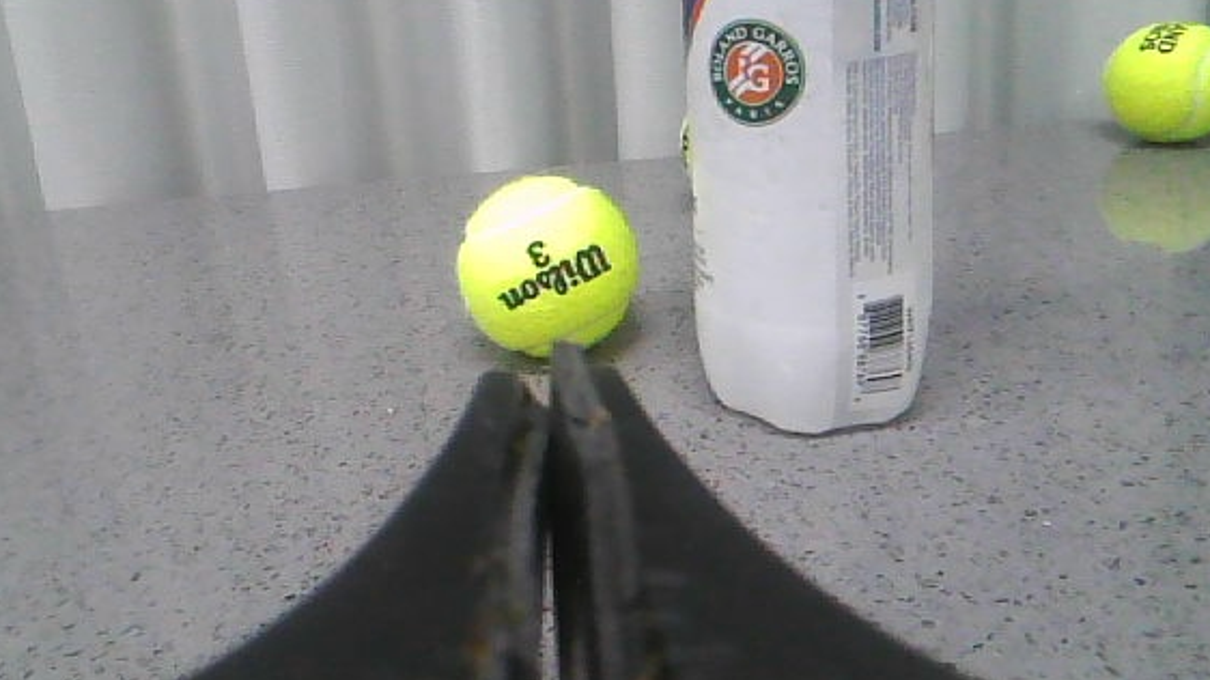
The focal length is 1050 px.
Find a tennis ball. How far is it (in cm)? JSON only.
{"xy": [550, 246], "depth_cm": 36.9}
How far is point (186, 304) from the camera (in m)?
0.49
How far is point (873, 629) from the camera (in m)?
0.07
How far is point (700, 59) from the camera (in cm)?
30.7
